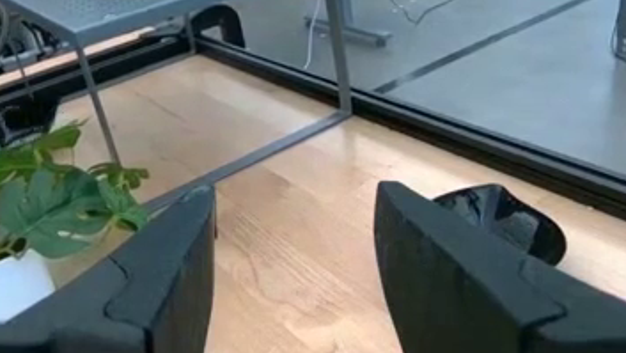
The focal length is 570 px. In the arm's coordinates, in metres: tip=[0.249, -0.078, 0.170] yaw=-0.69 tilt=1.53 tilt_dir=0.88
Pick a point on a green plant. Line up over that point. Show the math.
Green plant: at (41, 204)
Spot straight below the gripper: below the picture
Error right in the picture ~ -0.130 m
Error up in the picture ~ 0.164 m
Picture right, in the arm's axes = (cos(yaw), sin(yaw)) = (cos(-0.69), sin(-0.69)) = (0.771, -0.637)
Picture up, in the arm's axes = (-sin(yaw), cos(yaw)) = (0.637, 0.771)
Move = error right * picture right + error up * picture up = -0.130 * (0.771, -0.637) + 0.164 * (0.637, 0.771) = (0.004, 0.209) m
New position = tip + move = (0.249, -0.078) + (0.004, 0.209) = (0.253, 0.131) m
Distance to move = sqrt(0.004**2 + 0.209**2) = 0.209 m
Already lined up (within 0.02 m)? 0.209 >= 0.02, so no
